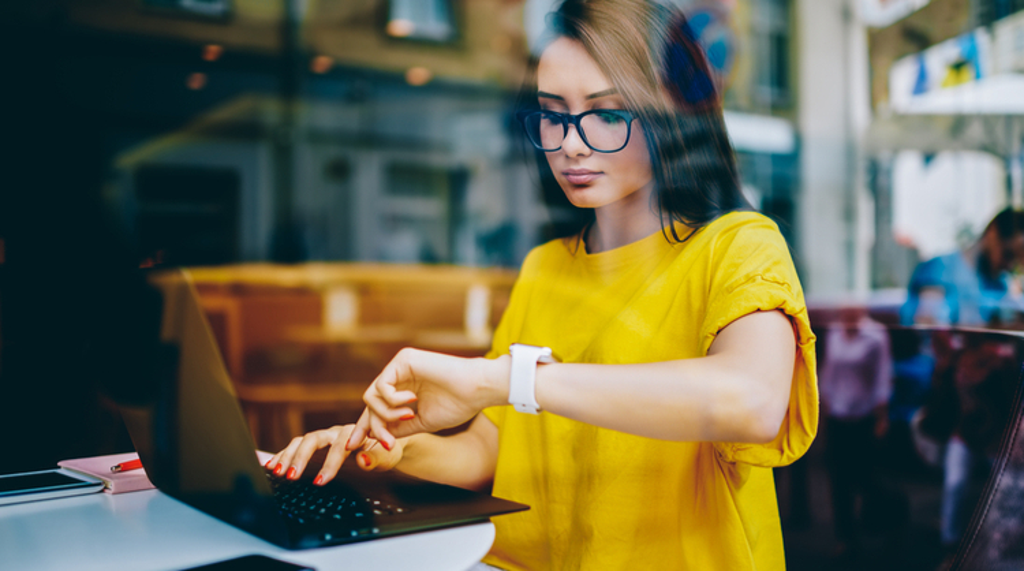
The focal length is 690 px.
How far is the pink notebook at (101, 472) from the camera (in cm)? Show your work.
Opposite edges: (58, 465), (138, 456)
Real size ≈ 10.1 cm
Apparent size = √((138 - 58)² + (465 - 456)²) = 81 px
Distance = focal length × real size / apparent size = 690 × 10.1 / 81 = 86.0 cm
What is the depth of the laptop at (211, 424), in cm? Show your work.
Opposite edges: (154, 275), (502, 515)
Real size ≈ 39.1 cm
Apparent size = √((502 - 154)² + (515 - 275)²) = 423 px
Distance = focal length × real size / apparent size = 690 × 39.1 / 423 = 63.8 cm
